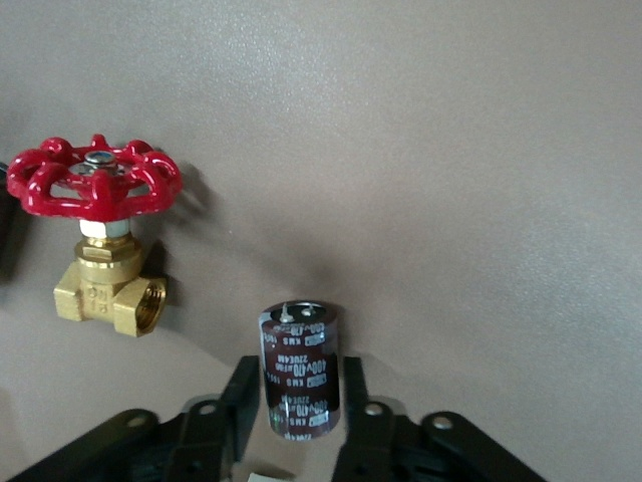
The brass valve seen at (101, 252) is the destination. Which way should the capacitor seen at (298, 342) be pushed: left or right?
Left
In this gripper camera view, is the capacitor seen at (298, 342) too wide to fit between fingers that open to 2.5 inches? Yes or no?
No
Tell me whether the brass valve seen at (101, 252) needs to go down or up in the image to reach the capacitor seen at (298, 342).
Down
